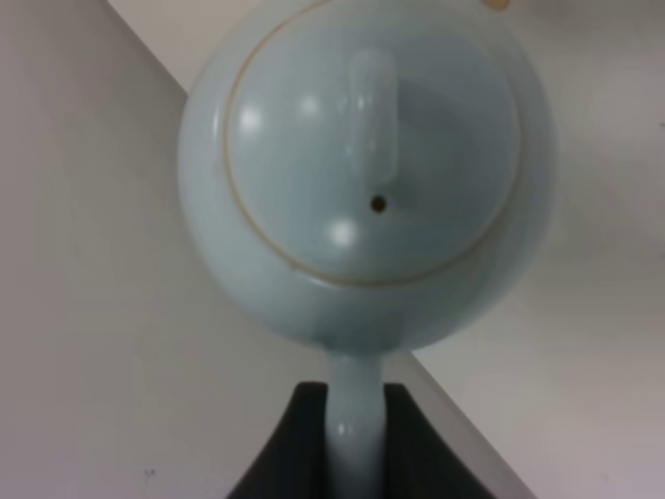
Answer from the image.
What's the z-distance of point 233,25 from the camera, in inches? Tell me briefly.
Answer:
Point 233,25 is at a depth of 9.7 inches.
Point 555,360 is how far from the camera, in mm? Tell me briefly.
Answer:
The z-distance from the camera to point 555,360 is 243 millimeters.
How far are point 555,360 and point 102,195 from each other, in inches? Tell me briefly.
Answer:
Taking depth into account, point 555,360 and point 102,195 are 8.8 inches apart.
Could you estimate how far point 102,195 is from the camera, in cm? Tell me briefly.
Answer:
The camera is separated from point 102,195 by 31.3 centimeters.
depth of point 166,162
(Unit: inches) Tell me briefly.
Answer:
Point 166,162 lies at roughly 12.9 inches from the camera.
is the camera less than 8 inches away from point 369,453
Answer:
Yes.
